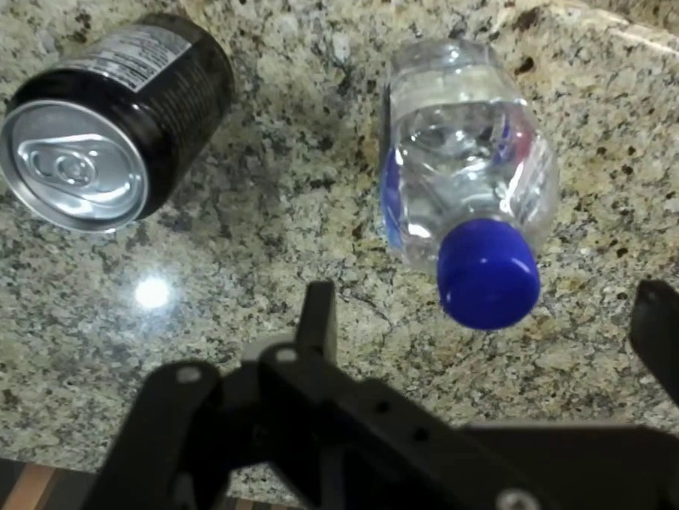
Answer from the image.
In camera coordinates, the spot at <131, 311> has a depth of 0.419 m.
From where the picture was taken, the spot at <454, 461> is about 0.077 m away.
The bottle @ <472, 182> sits 0.180 m from the camera.
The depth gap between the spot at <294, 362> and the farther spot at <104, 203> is 0.110 m.
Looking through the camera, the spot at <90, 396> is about 0.478 m away.
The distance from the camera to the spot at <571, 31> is 0.282 m.
